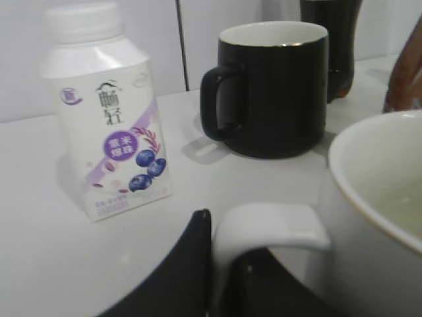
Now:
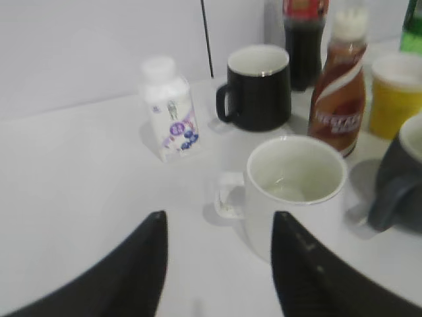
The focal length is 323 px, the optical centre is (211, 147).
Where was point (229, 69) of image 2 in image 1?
[222, 44]
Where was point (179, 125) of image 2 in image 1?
[125, 136]
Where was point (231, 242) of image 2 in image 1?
out of view
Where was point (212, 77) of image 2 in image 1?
[188, 91]
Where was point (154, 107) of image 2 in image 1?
[67, 95]
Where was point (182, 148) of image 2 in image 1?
[133, 188]
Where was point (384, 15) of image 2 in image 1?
[410, 16]
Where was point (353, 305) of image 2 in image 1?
on the gripper
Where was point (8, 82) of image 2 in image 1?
out of view
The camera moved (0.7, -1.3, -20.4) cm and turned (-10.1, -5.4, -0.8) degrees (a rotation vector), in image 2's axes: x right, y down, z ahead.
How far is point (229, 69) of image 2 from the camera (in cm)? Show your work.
Match in image 1: (222, 44)
Lens distortion: small
Corrected for the turn = (222, 44) rotated by (10.1, 5.4, 0.8) degrees = (257, -24)
Parallax in y = -24 − 69 = -93 px
Pixels from centre = -24 − 147 = -171 px
Depth = (focal length × move down − pixels from centre × move ahead) ÷ parallax = (323 × (-1.3) − (-171) × (-20.4)) ÷ (-93) = (-419.9 − 3488.4) ÷ (-93) = -3908.3 ÷ (-93) = 42.0 cm
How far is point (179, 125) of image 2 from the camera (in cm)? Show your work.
Match in image 1: (125, 136)
Lens distortion: small
Corrected for the turn = (125, 136) rotated by (10.1, 5.4, 0.8) degrees = (156, 78)
Parallax in y = 78 − 125 = -47 px
Pixels from centre = 78 − 147 = -69 px
Depth = (focal length × move down − pixels from centre × move ahead) ÷ parallax = (323 × (-1.3) − (-69) × (-20.4)) ÷ (-47) = (-419.9 − 1407.6) ÷ (-47) = -1827.5 ÷ (-47) = 38.9 cm
